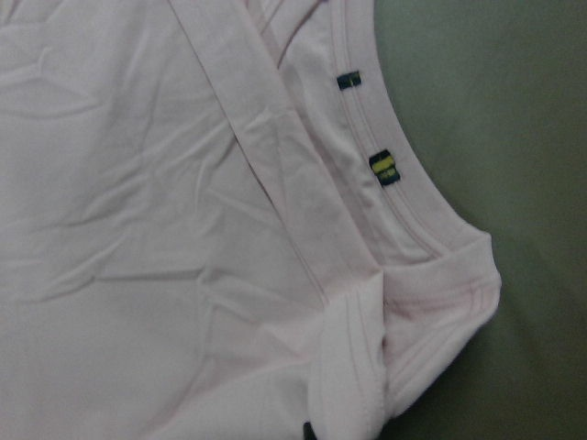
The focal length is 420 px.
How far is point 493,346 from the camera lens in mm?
221

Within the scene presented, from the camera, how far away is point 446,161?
222 mm

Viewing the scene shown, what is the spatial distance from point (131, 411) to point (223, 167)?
157mm

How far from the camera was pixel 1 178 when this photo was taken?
268mm

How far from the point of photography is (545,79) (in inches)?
8.33

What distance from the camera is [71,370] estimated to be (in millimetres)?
264

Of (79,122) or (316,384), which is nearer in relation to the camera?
(316,384)

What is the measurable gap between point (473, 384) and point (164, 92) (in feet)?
0.775

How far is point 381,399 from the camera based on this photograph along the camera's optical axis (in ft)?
0.602

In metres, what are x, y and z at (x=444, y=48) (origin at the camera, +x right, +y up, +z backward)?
(0.078, 0.088, -0.220)

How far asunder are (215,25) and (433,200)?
0.154 m

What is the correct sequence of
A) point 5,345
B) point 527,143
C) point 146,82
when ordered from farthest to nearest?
1. point 5,345
2. point 146,82
3. point 527,143

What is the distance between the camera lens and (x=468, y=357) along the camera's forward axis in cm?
22.3

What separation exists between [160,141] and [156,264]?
0.238 feet

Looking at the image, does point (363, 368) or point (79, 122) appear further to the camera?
point (79, 122)

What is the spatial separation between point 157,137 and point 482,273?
19.5cm

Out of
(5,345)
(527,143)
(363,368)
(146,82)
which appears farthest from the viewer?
(5,345)

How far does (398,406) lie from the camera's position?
0.197m

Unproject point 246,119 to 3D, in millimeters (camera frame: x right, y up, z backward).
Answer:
(-27, 55, -237)

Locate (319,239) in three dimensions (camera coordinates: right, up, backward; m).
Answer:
(0.014, -0.012, -0.234)

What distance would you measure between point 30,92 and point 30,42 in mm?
31

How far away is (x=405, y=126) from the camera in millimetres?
225
